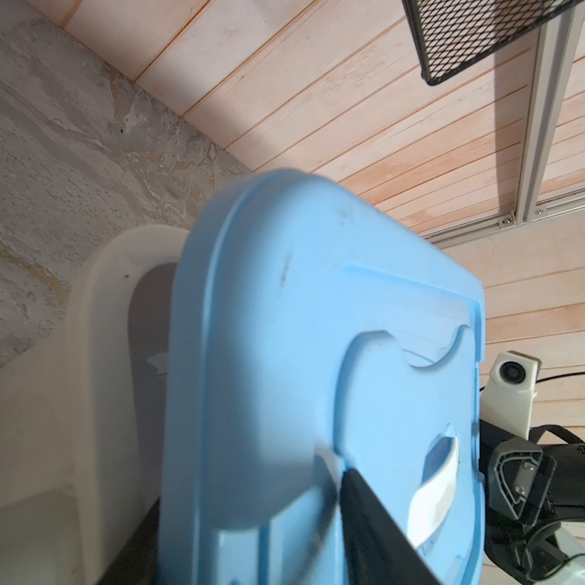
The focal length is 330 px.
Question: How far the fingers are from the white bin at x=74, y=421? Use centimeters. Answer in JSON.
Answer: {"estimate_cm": 5.3}

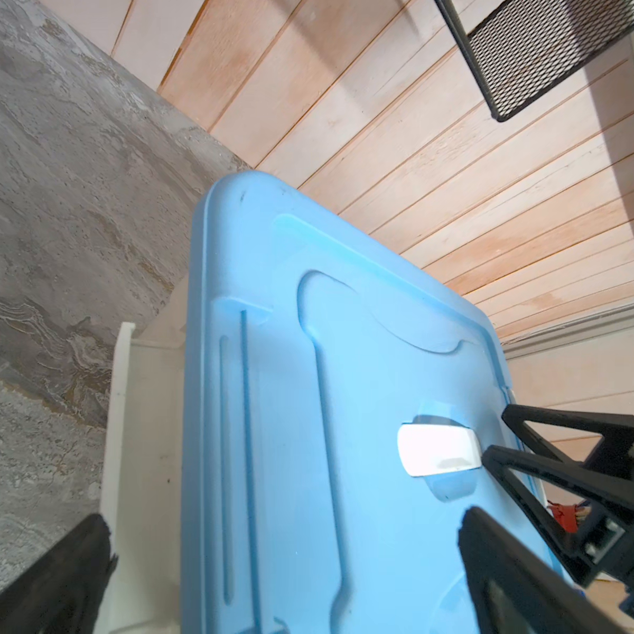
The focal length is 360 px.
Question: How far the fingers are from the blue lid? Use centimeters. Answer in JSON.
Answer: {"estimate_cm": 8.7}

